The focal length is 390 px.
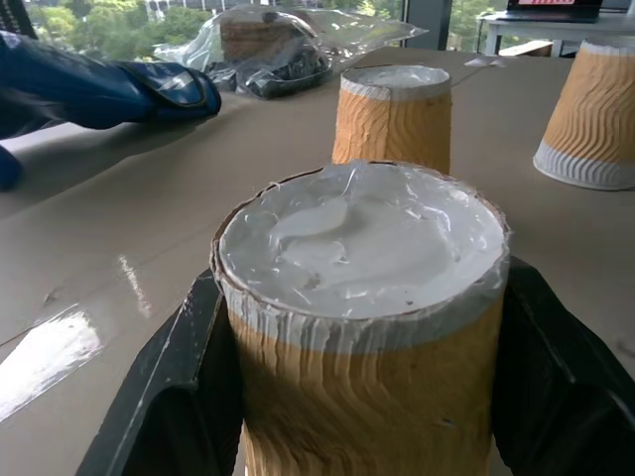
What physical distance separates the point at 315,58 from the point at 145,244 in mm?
383

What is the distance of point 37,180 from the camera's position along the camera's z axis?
306mm

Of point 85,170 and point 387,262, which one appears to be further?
point 85,170

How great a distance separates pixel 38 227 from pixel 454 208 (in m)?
0.270

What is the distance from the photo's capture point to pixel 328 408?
6.1 centimetres

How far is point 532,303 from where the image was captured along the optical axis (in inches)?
2.66

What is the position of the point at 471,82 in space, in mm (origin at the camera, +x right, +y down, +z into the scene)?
(198, -203, 502)

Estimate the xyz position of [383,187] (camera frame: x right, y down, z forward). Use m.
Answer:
(0.015, -0.012, 0.087)

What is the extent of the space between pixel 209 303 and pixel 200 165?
271 millimetres

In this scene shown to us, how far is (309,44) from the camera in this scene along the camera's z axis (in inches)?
19.97

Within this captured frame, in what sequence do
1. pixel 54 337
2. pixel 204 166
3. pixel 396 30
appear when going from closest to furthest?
pixel 54 337, pixel 204 166, pixel 396 30

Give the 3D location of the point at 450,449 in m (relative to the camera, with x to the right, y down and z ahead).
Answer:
(0.023, 0.036, 0.067)

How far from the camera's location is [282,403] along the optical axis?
65 mm

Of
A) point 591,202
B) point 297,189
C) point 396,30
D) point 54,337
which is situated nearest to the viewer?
point 297,189

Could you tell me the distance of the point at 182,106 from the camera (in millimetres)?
376

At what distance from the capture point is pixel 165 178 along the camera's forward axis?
302mm

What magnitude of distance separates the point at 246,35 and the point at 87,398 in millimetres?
509

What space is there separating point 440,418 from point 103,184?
1.007 ft

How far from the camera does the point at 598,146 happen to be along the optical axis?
24.5 centimetres

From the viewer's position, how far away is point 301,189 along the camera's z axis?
0.290 feet

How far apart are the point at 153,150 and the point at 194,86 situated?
0.088m

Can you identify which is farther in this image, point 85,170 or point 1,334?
point 85,170
